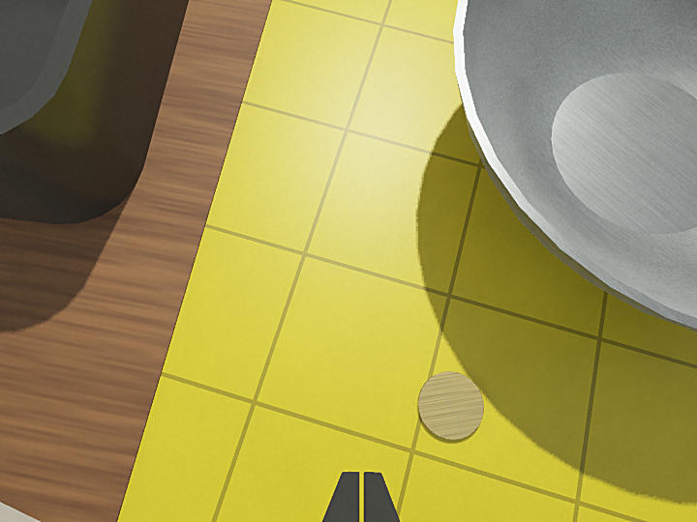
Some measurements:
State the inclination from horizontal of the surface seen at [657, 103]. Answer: Approximately 0 degrees.
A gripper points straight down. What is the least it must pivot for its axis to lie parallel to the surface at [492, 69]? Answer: Approximately 39 degrees.
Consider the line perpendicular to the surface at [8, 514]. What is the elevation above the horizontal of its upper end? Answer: Approximately 0 degrees.
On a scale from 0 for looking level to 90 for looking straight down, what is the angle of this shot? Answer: Approximately 72 degrees.
